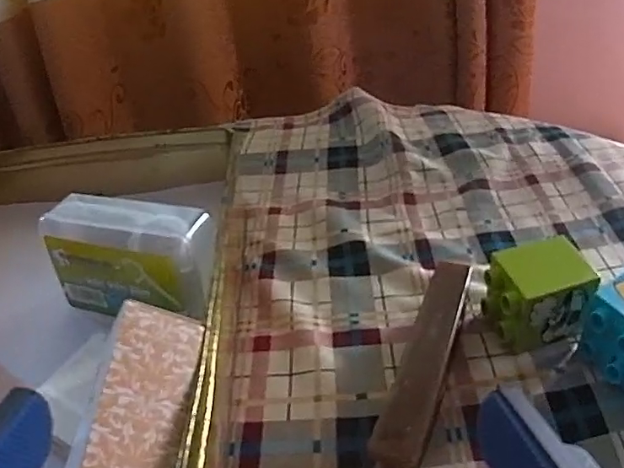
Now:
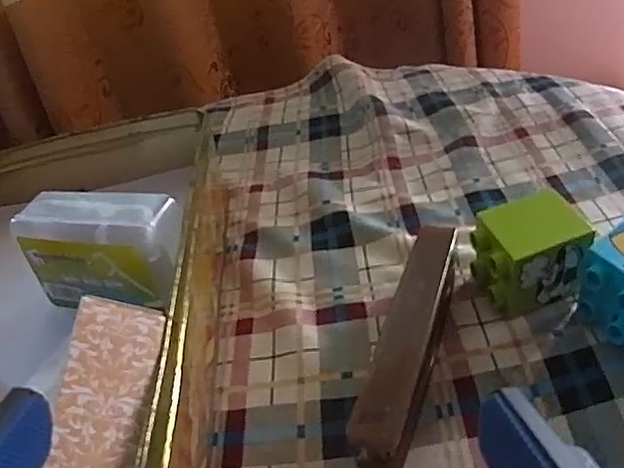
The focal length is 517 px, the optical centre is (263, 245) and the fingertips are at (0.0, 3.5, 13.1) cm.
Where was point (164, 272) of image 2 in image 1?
[194, 284]
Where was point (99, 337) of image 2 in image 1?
[142, 341]
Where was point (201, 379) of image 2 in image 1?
[224, 390]
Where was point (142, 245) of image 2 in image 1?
[175, 256]
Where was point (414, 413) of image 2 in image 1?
[428, 434]
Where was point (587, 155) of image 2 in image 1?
[592, 206]
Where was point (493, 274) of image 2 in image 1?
[505, 311]
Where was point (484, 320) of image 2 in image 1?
[491, 353]
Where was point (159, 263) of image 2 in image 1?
[190, 275]
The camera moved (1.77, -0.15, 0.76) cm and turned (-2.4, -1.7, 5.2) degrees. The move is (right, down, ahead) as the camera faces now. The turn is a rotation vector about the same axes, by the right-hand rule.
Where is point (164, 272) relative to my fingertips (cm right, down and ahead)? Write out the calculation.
Match in image 1: (194, 284)
Lens distortion: small
Without the rotation = (194, 284) rotated by (2.4, 1.7, -5.2) degrees = (213, 268)
Parallax in x = 213 − 164 = 49 px
Pixels from centre = 213 − 263 = -50 px
Depth = (focal length × move right − pixels from centre × move ahead) ÷ parallax = (517 × 1.77 − (-50) × 0.76) ÷ 49 = (915.09 − (-38)) ÷ 49 = 953.09 ÷ 49 = 19.5 cm
Right of the camera = (x − centre x) × depth ÷ focal length = (164 − 263) × 19.5 ÷ 517 = -3.7 cm
Down from the camera = (y − centre y) × depth ÷ focal length = (272 − 245) × 19.5 ÷ 517 = 1.0 cm
Offset = (right, down, depth) − fingertips = (-3.7, 1.0, 19.5) − (0.0, 3.5, 13.1) = (-3.7, -2.5, 6.4) cm
Would the fingertips close on that exact spot? no
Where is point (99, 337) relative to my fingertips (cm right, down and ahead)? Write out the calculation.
Match in image 1: (142, 341)
Lens distortion: small
Without the rotation = (142, 341) rotated by (2.4, 1.7, -5.2) degrees = (167, 328)
Parallax in x = 167 − 99 = 68 px
Pixels from centre = 167 − 263 = -96 px
Depth = (focal length × move right − pixels from centre × move ahead) ÷ parallax = (517 × 1.77 − (-96) × 0.76) ÷ 68 = (915.09 − (-72.96)) ÷ 68 = 988.05 ÷ 68 = 14.5 cm
Right of the camera ≈ -4.8 cm
Down from the camera ≈ 2.7 cm
Offset = (right, down, depth) − fingertips = (-4.8, 2.7, 14.5) − (0.0, 3.5, 13.1) = (-4.8, -0.8, 1.4) cm
Would the fingertips close on that exact spot? no
